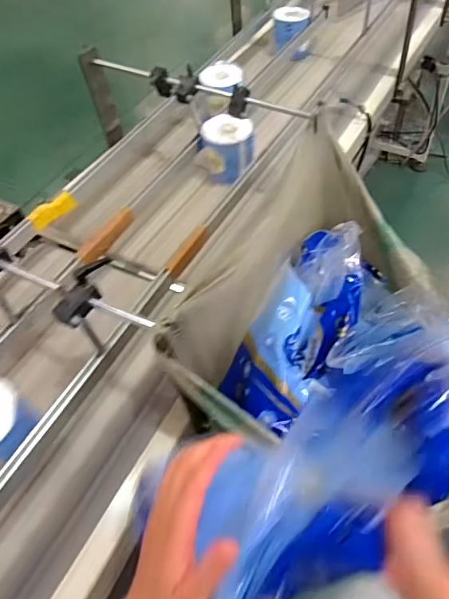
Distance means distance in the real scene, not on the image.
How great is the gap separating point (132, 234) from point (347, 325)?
18.02 inches

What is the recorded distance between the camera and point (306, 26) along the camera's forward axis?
4.177ft

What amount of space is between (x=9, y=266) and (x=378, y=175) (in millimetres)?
2217

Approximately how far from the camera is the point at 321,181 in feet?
2.714

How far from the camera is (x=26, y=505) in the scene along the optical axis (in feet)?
2.090

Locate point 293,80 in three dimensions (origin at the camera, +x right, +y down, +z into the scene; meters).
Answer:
(0.197, -0.619, 1.249)

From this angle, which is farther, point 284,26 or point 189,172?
point 284,26

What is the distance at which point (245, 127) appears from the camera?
937 millimetres

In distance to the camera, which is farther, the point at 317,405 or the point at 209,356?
the point at 209,356

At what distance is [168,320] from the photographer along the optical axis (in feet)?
1.705

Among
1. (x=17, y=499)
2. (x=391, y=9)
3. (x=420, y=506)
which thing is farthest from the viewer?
(x=391, y=9)

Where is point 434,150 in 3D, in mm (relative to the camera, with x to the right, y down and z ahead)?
(1098, -782, 2254)

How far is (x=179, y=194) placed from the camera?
99.5 cm

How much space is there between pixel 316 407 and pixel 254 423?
0.167 metres

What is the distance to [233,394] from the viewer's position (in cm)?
64.5

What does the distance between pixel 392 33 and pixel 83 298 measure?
128.2 cm

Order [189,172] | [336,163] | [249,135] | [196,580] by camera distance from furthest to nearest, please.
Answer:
[189,172], [249,135], [336,163], [196,580]

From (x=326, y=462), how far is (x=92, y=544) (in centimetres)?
36.3

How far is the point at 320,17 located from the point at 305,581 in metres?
1.423

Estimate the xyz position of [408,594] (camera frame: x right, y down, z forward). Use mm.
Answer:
(154, 246, 374)

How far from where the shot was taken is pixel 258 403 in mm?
587

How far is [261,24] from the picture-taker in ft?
4.278
